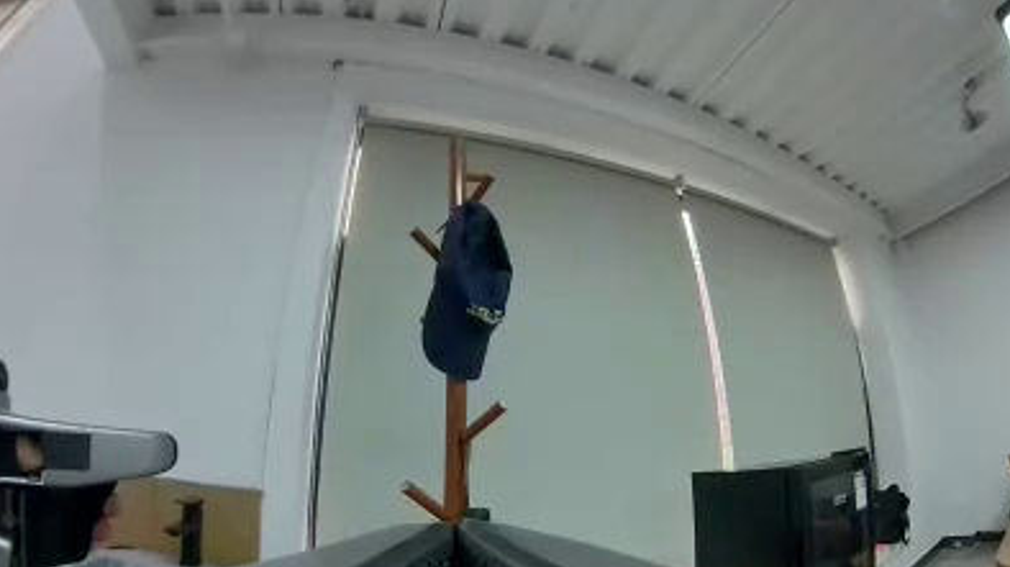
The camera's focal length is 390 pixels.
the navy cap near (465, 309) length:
283mm.
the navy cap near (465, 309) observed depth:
570mm.
